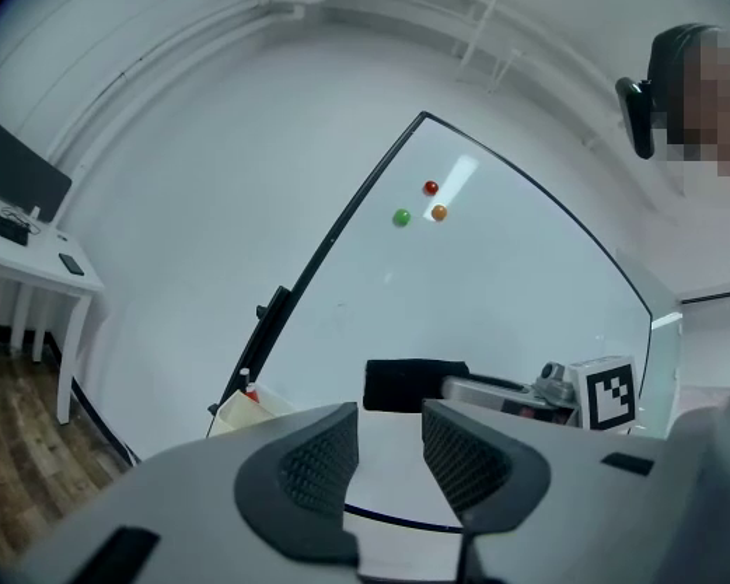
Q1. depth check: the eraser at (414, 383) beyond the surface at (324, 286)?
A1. No

